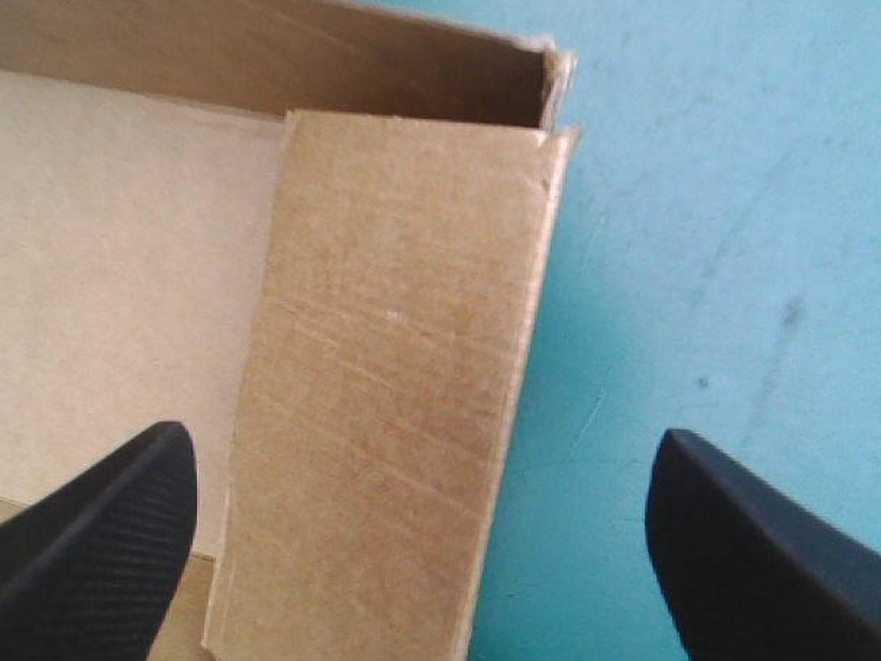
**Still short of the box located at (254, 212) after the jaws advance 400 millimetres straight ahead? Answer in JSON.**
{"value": false}

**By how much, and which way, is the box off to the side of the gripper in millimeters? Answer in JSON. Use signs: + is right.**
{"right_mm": -66}

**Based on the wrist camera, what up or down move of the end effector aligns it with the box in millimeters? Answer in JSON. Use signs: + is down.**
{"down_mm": -1}

